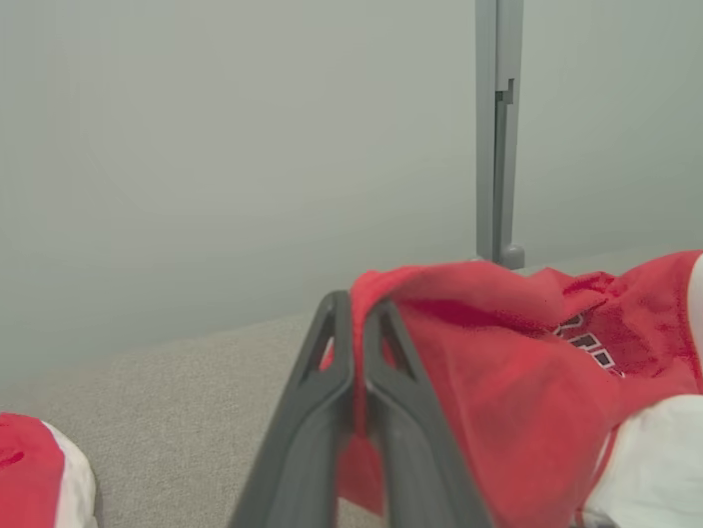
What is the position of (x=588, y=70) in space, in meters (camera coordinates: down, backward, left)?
(-0.278, -0.695, -0.341)

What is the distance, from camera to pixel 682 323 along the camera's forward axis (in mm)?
283

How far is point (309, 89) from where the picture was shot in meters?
0.630

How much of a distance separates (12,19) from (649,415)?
0.693 meters

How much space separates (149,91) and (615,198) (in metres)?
0.711

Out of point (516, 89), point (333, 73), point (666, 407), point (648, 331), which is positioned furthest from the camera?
point (516, 89)

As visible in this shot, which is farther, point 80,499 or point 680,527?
point 80,499

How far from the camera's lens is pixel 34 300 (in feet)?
2.211

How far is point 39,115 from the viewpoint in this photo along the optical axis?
584 mm

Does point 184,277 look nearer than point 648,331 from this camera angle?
No

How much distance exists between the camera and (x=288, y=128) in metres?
0.645

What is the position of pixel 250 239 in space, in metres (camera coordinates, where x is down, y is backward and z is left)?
(-0.033, -0.697, 0.142)

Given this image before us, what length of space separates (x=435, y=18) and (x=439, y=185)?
221mm

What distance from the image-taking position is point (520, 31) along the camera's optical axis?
0.659 m

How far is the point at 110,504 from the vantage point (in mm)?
282

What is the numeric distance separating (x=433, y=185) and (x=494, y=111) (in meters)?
0.134

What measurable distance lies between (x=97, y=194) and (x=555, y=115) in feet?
2.110

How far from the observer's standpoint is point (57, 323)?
2.277 ft

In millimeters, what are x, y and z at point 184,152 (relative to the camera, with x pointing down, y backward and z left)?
(-141, -633, 212)

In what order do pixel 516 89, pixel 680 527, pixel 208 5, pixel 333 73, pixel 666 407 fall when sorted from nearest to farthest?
pixel 680 527 → pixel 666 407 → pixel 208 5 → pixel 333 73 → pixel 516 89

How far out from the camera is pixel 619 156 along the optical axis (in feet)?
2.499

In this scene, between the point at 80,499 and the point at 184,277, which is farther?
the point at 184,277

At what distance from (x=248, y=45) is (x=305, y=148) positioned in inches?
5.54
